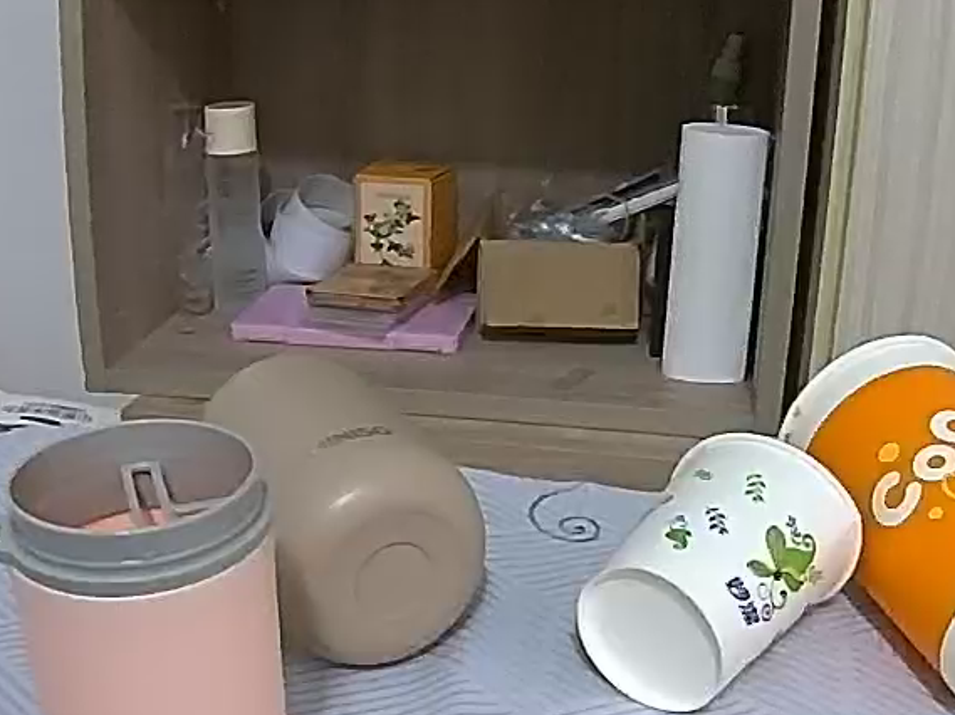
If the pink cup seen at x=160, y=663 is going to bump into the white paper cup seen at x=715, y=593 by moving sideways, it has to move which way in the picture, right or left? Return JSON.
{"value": "right"}
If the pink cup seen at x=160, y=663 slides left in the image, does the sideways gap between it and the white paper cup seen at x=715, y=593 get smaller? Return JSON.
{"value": "no"}
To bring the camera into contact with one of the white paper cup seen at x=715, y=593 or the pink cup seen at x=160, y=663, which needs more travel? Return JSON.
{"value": "the white paper cup"}
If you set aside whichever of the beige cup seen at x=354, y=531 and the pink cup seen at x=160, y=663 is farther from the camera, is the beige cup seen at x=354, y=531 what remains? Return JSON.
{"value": "no"}
